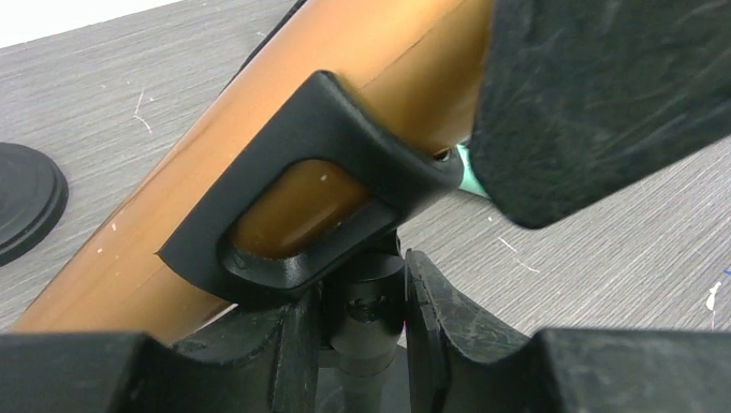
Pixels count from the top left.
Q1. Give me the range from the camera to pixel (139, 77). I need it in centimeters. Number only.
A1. 43.1

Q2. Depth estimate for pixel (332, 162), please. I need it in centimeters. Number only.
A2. 7.5

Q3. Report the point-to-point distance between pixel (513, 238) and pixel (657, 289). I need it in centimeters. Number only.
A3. 10.5

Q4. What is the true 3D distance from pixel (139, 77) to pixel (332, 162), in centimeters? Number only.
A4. 42.6

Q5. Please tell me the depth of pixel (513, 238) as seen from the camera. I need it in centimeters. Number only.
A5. 34.5

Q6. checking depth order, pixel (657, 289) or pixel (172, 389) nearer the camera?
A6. pixel (172, 389)

